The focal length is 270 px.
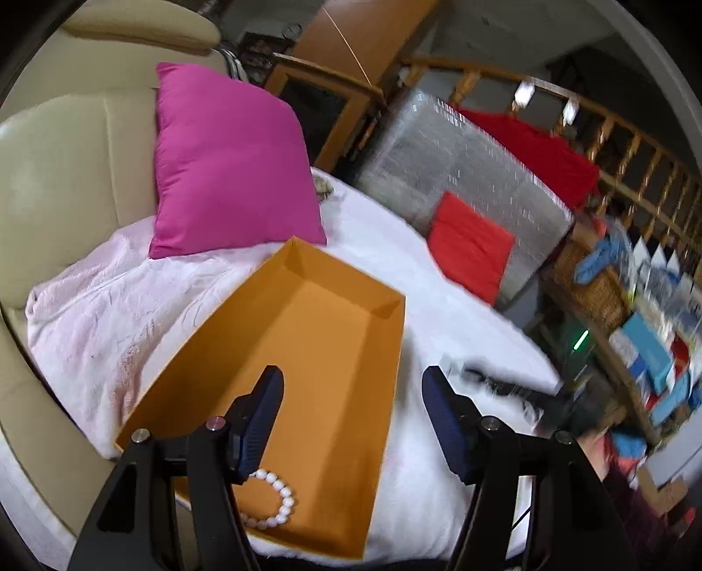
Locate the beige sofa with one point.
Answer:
[57,175]

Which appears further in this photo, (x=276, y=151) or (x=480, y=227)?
(x=480, y=227)

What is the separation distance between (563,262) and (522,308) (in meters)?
0.438

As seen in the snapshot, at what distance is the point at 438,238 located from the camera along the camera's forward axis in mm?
1018

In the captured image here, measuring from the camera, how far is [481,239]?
3.430 feet

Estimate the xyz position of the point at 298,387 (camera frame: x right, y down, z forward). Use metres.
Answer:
(-0.058, 0.096, 0.287)

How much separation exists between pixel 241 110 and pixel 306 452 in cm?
51.2

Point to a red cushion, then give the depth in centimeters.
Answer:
[470, 250], 102.1 centimeters

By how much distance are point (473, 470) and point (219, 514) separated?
66mm

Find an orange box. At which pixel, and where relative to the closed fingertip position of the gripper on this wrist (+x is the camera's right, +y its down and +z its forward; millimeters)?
(307,352), offset (-54, 29, 201)

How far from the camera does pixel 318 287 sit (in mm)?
445

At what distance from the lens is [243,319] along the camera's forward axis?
318 millimetres

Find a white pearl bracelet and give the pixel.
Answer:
(272, 501)

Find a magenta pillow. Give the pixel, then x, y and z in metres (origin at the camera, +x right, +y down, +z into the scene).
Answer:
(228, 162), at (-0.188, -0.214, 0.345)

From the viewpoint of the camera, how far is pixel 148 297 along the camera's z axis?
0.891 feet

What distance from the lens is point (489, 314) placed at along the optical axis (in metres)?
0.842

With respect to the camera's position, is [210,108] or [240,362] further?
[210,108]

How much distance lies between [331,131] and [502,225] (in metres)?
0.866

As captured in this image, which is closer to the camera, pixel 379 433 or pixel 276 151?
pixel 379 433

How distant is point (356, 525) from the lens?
0.169 m

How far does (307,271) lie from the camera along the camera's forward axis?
0.435 meters

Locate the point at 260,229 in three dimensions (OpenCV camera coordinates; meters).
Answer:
(-0.156, -0.124, 0.439)
